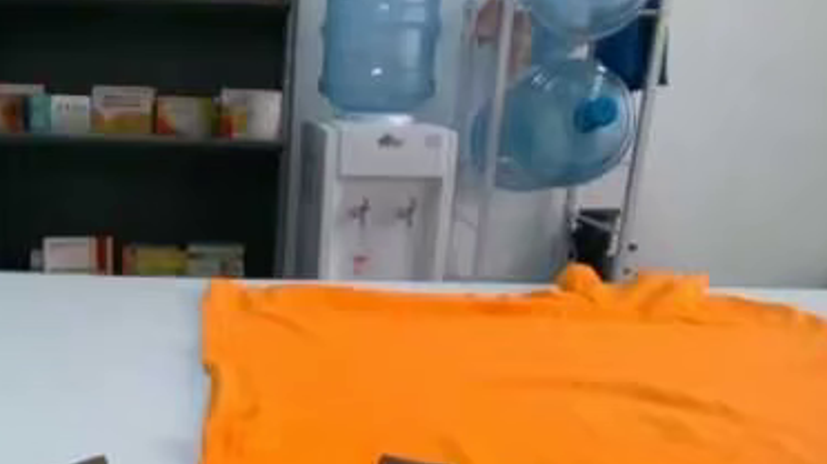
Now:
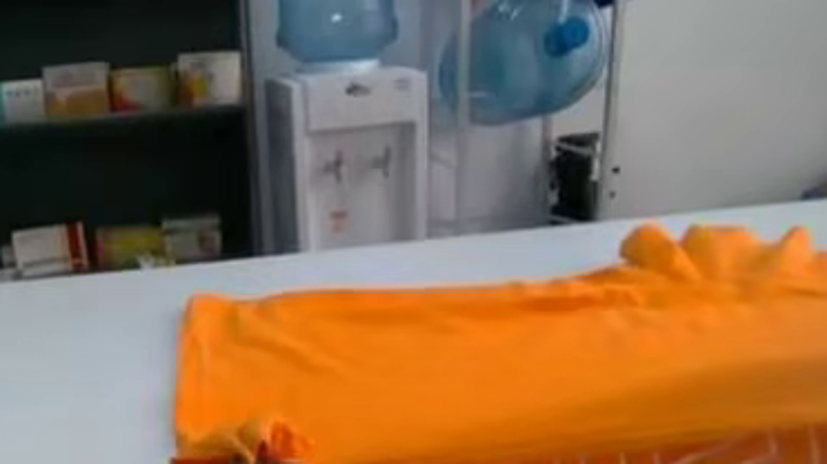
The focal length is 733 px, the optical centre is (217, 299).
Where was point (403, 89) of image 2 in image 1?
[434, 146]
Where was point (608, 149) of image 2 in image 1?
[626, 227]
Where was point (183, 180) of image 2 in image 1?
[213, 208]
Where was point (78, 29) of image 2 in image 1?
[131, 54]
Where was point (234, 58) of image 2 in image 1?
[276, 98]
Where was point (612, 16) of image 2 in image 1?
[642, 100]
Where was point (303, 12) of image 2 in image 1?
[346, 62]
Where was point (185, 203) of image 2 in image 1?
[213, 231]
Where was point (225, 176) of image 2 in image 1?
[254, 209]
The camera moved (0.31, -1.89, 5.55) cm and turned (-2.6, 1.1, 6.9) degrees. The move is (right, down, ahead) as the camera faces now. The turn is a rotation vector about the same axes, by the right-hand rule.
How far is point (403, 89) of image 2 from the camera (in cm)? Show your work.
Match in image 1: (434, 146)
Lens distortion: small
Without the rotation = (434, 146) rotated by (2.6, -1.1, -6.9) degrees = (399, 88)
Shift in x = 399 - 403 = -4 px, too small to triangulate
Estimated depth ≈ 151.6 cm
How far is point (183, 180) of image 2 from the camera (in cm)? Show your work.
Match in image 1: (213, 208)
Lens distortion: small
Without the rotation = (213, 208) rotated by (2.6, -1.1, -6.9) degrees = (186, 176)
Shift in y = 176 - 180 = -4 px, too small to triangulate
Estimated depth ≈ 190.6 cm
